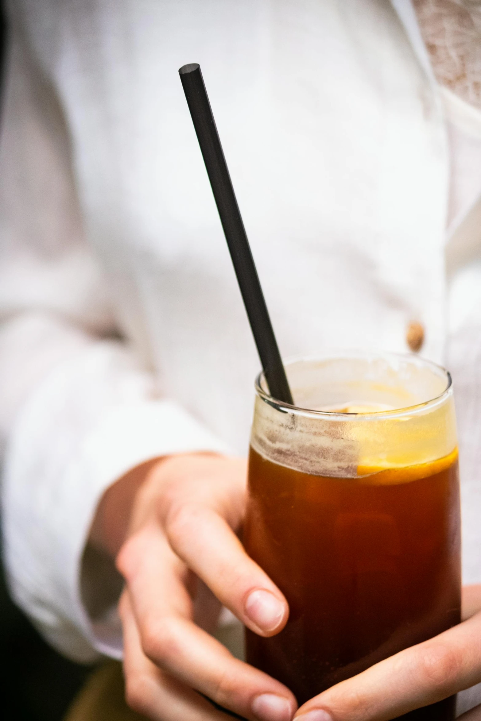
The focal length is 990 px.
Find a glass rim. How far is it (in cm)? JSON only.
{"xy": [354, 415], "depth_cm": 31.7}
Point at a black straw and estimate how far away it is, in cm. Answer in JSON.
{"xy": [234, 230], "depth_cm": 33.7}
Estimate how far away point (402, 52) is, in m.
0.42
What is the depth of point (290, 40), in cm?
45.8
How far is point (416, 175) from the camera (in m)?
0.43
